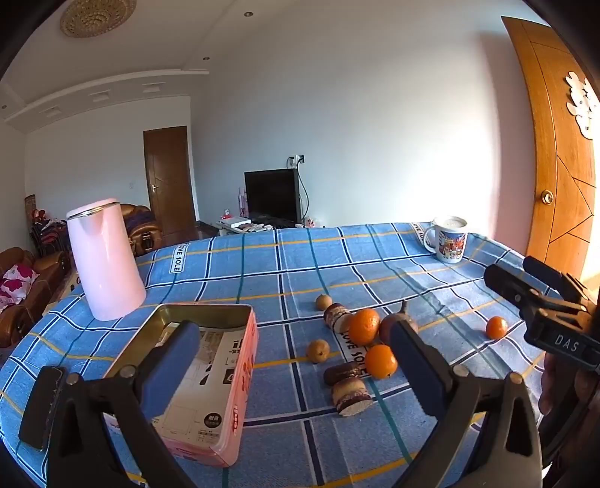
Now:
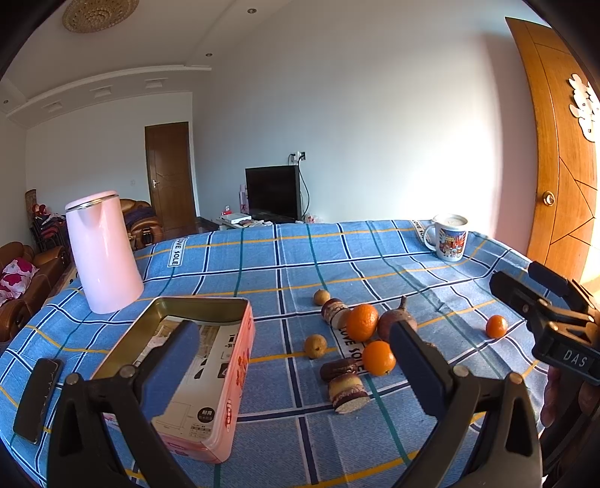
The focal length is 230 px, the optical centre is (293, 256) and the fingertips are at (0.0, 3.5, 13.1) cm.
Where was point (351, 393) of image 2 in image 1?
[355, 397]
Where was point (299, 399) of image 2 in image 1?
[303, 403]
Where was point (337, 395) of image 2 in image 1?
[341, 399]
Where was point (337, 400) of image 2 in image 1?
[341, 404]
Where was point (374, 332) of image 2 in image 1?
[376, 335]
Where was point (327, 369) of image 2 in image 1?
[331, 373]
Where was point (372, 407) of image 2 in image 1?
[374, 410]
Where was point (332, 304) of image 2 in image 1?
[334, 309]
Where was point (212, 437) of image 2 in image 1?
[220, 442]
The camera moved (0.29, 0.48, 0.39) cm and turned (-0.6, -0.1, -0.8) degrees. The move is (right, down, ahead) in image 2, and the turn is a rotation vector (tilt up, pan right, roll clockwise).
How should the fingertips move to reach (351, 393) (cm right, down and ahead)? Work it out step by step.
Same point in image 1: (355, 397)
Lens distortion: too large to triangulate
Depth by eye ≈ 16.5 cm
Right of the camera ≈ 4.9 cm
Down from the camera ≈ 11.6 cm
Offset = (right, down, depth) − fingertips = (4.9, 11.6, 16.5) − (0.0, 3.5, 13.1) = (4.9, 8.1, 3.4) cm
Is that point where the fingertips would close? no
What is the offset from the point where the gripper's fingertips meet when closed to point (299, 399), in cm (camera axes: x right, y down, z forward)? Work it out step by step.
Same point in image 1: (303, 403)
Lens distortion: too large to triangulate
Depth by eye ≈ 19.1 cm
Right of the camera ≈ 0.6 cm
Down from the camera ≈ 13.8 cm
Offset = (right, down, depth) − fingertips = (0.6, 13.8, 19.1) − (0.0, 3.5, 13.1) = (0.6, 10.3, 6.0) cm
Is that point where the fingertips would close? no
